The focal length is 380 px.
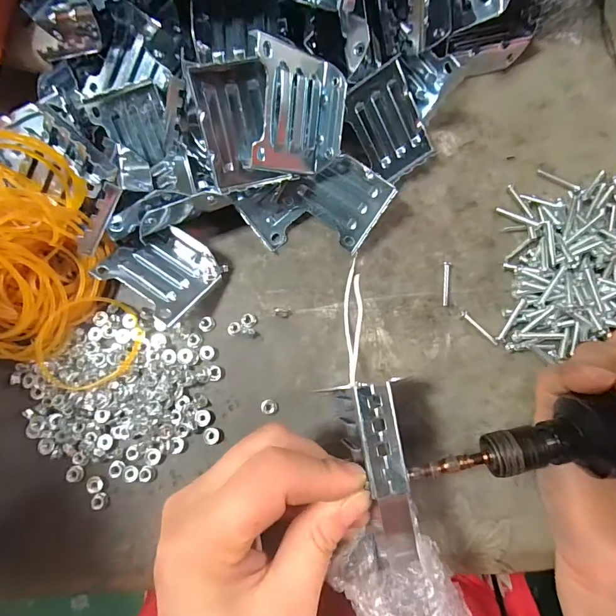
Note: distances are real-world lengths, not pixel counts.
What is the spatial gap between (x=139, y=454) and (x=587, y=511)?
227mm

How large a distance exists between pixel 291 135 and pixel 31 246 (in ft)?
0.52

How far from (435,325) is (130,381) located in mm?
180

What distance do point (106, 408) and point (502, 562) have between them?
23.1 centimetres

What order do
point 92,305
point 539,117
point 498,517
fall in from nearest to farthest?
point 498,517 → point 92,305 → point 539,117

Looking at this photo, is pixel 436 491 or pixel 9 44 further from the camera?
pixel 9 44

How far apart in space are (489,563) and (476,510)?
0.03 metres

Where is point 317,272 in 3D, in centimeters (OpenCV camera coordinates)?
(0.6, -2.2, 23.7)

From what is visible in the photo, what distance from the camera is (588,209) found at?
230 mm

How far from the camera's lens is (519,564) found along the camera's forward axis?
20.2cm

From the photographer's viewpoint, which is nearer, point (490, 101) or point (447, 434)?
point (447, 434)

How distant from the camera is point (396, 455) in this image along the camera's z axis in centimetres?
15.8

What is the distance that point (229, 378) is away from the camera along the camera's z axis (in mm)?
224

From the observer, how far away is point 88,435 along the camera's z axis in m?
0.21

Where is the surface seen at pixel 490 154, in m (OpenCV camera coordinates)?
(0.120, -0.101, 0.249)

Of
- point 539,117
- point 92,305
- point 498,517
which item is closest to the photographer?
point 498,517

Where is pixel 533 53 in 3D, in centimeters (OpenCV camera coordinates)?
(15.6, -17.6, 26.1)

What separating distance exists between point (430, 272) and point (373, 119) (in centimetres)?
9.8

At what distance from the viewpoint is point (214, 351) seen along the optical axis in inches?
8.85

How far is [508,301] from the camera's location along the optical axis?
22.8 cm

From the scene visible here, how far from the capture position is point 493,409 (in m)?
0.22

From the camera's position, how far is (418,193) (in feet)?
0.81

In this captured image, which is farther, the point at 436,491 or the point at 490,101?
the point at 490,101
